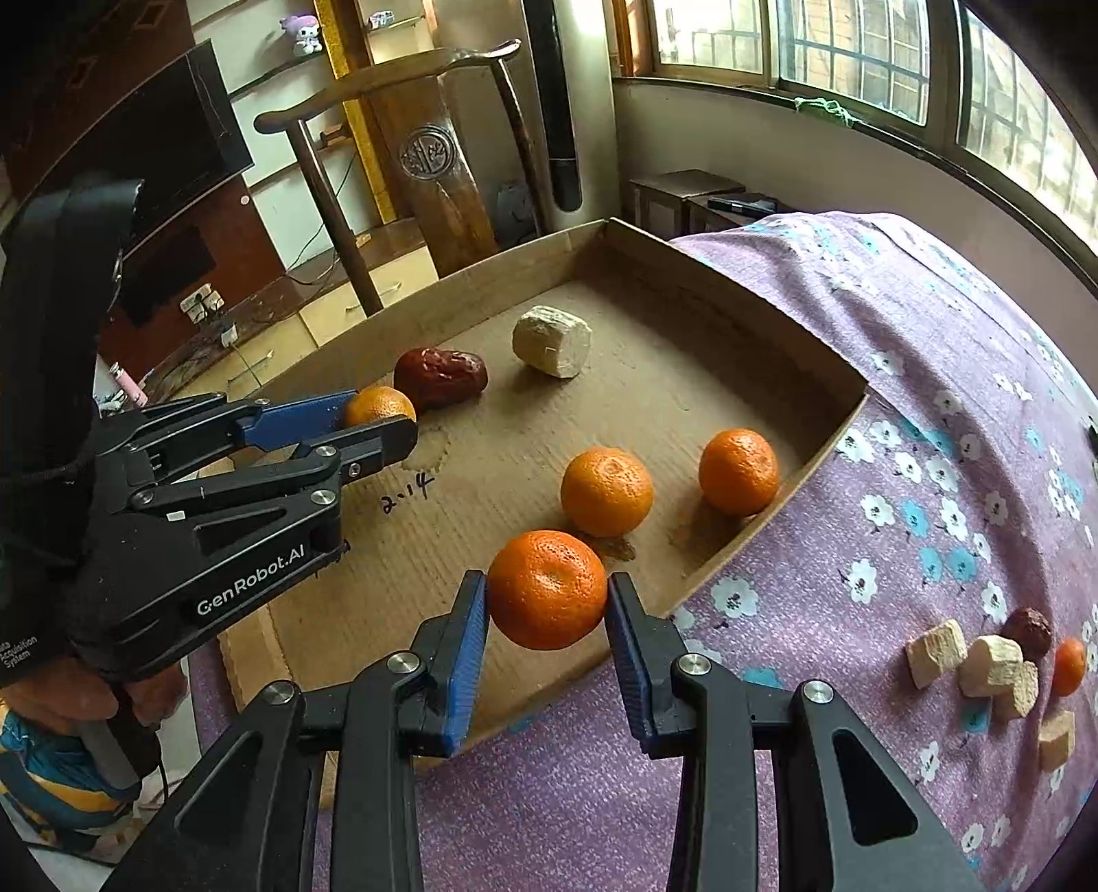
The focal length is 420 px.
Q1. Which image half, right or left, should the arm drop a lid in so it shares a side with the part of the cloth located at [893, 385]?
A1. right

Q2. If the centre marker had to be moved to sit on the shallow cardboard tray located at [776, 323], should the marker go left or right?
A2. right

